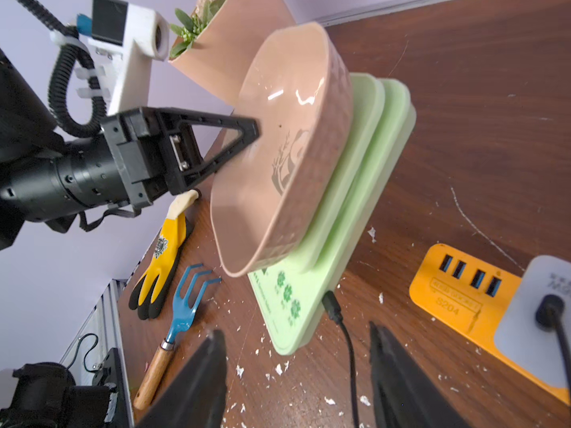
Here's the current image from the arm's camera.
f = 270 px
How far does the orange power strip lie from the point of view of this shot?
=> Around 19 centimeters.
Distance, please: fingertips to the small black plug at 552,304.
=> Around 11 centimeters.
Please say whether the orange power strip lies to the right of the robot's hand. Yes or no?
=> Yes.
